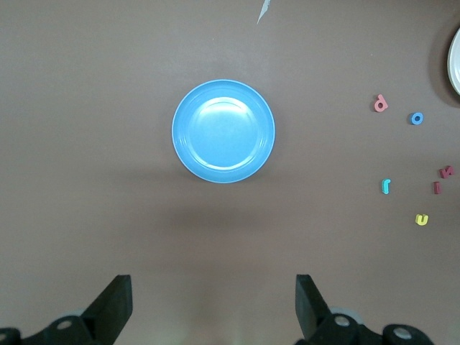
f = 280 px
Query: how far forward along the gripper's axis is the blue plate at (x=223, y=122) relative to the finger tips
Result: ~394 millimetres
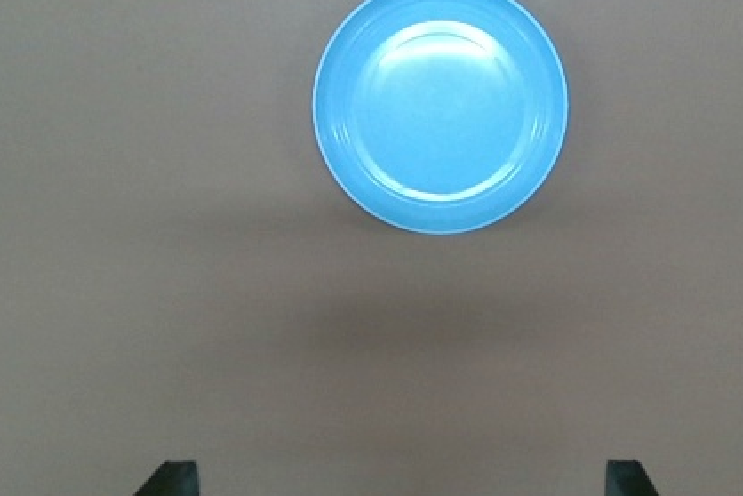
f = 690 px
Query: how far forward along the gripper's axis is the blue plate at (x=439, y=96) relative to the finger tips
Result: ~395 millimetres
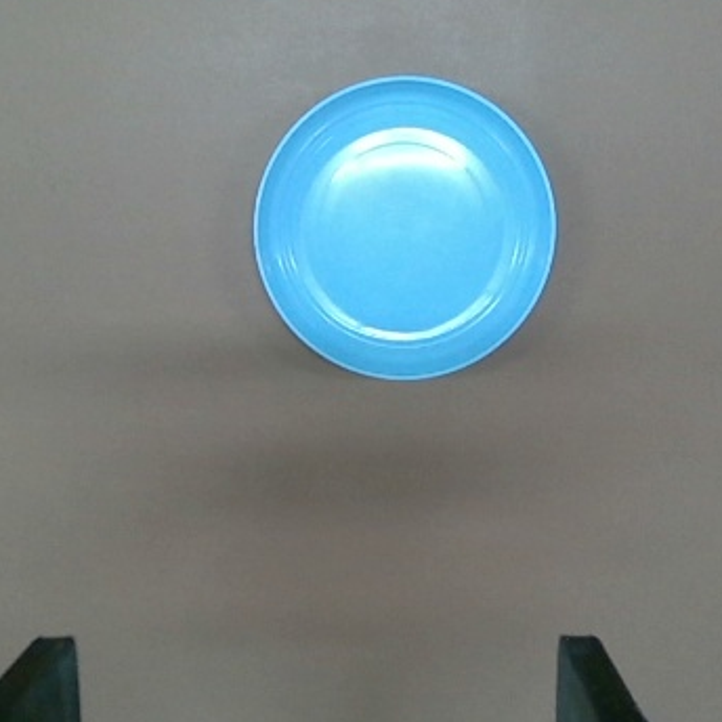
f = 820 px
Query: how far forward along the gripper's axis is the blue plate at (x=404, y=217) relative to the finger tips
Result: ~393 millimetres
